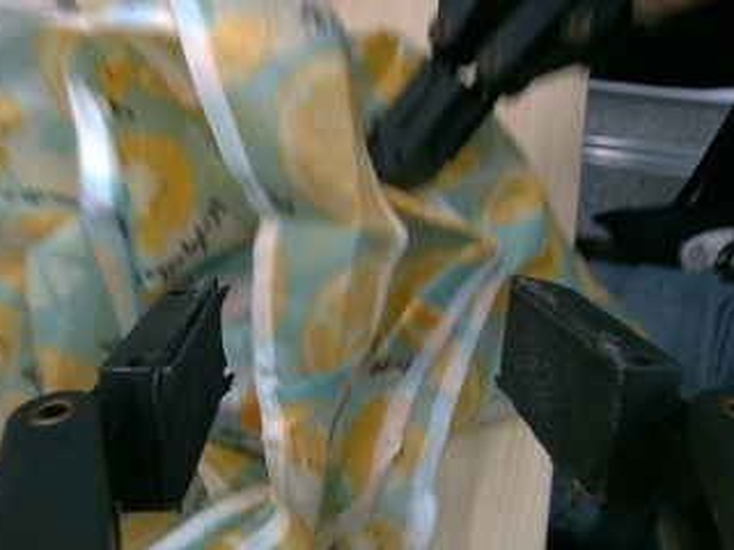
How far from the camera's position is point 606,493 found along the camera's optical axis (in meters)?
0.075

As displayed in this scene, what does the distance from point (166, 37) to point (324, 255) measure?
0.239 feet

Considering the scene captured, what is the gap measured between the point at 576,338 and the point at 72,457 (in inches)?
2.88

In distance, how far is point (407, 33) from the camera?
399 mm

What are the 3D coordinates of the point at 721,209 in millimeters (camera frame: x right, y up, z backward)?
(302, 56, -451)

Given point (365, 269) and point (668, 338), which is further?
point (668, 338)

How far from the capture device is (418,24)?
1.329 feet

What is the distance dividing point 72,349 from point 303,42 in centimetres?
11.1

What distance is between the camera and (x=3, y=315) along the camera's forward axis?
0.450ft

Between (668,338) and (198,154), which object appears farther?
(668,338)

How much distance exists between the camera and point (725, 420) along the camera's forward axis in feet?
0.211

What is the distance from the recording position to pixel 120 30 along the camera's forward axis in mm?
130

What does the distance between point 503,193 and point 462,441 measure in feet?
0.375

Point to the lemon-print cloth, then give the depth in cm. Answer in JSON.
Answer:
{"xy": [184, 193], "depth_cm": 15.3}

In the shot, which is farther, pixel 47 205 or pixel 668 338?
pixel 668 338

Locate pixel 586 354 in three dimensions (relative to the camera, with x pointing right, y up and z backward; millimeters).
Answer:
(33, -12, -79)

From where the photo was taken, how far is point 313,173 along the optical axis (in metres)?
0.132

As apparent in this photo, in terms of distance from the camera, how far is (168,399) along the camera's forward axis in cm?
6.8
